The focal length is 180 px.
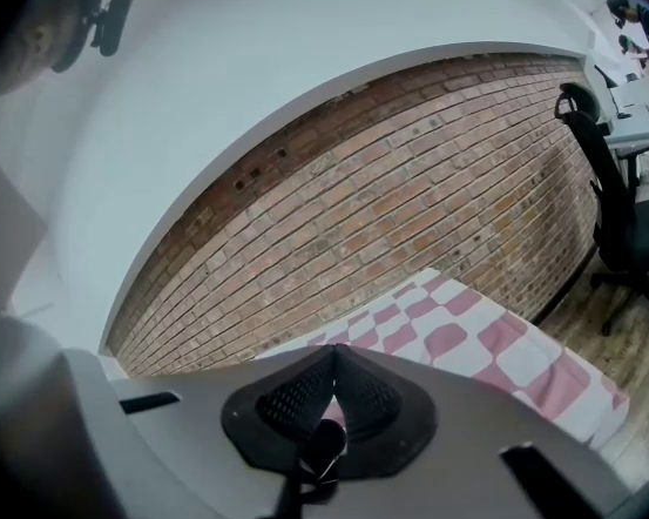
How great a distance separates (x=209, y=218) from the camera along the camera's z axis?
0.643 m

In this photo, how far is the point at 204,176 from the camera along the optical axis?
505 mm

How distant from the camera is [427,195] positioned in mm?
536

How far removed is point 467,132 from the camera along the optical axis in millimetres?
465

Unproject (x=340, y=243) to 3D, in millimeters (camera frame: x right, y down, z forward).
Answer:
(56, -54, 602)

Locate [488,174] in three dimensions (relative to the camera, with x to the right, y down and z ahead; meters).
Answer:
(0.627, -0.334, 0.483)

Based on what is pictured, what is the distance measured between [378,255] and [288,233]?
32.5 centimetres

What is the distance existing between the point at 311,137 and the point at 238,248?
1.571ft

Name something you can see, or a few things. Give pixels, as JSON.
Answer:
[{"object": "black office chair", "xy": [637, 226]}]

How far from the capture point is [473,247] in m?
0.545

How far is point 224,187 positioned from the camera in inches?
24.05

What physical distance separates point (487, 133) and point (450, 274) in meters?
0.604

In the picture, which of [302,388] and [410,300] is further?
[410,300]

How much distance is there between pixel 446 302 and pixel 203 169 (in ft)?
2.583

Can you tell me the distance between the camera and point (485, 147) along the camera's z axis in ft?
1.520

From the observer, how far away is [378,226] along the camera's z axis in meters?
0.576

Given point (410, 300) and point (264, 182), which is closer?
point (410, 300)

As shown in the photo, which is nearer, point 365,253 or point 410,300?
point 410,300
